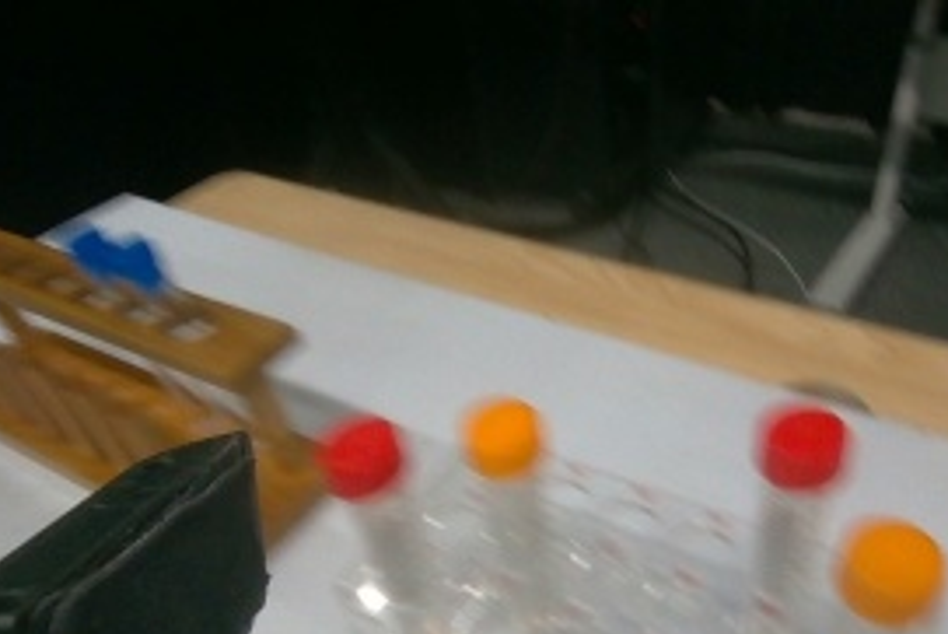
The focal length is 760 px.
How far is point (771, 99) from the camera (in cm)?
205.6
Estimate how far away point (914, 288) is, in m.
1.476
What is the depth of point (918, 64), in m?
1.389
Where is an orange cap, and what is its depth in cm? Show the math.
Location: (893, 569)
Opposite edges: (870, 616), (916, 525)
Apparent span = √((916 − 870)² + (616 − 525)²) = 102 px
Physical span ≈ 2.2 cm
Depth = focal length × physical span ÷ apparent span = 760 × 2.2 ÷ 102 = 16.4 cm
